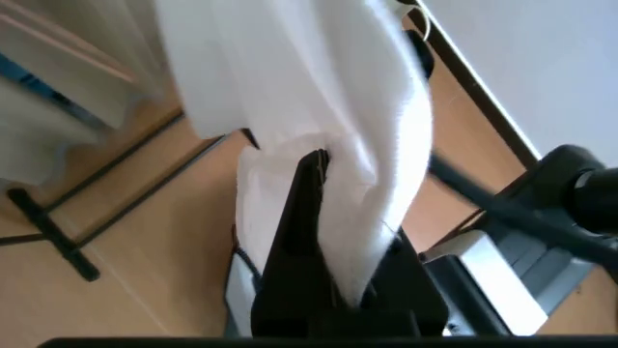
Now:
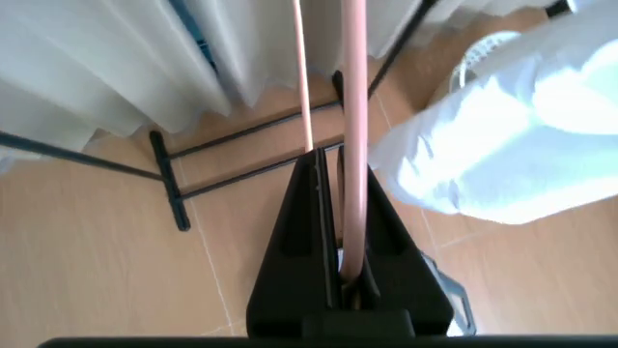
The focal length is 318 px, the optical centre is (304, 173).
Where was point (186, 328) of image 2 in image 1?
out of view
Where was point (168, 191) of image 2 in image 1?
[58, 247]
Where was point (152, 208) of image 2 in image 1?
[46, 271]
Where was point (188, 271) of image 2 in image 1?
[116, 317]
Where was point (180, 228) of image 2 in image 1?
[88, 279]
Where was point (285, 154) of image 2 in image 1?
[174, 163]
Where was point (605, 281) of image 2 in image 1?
[479, 173]
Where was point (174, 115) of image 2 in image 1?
[29, 164]
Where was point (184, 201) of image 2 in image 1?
[82, 249]
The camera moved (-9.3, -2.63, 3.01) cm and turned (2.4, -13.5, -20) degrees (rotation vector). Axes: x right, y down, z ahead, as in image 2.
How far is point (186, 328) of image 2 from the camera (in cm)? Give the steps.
In image 1: out of view, so can't triangulate
Estimated depth: about 114.3 cm
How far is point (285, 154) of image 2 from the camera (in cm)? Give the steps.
In image 1: (174, 163)
Lens distortion: small
Corrected for the turn = (174, 163) rotated by (-2.4, 13.5, 20) degrees = (262, 148)
Disparity in x = 262 - 285 = -23 px
Pixels from centre = 262 - 304 = -42 px
Depth = (focal length * move right - pixels from centre * move ahead) / disparity = (318 * (-9.3) - (-42) * 3.01) / (-23) = (-2957.4 - (-126.42)) / (-23) = -2830.98 / (-23) = 123.1 cm
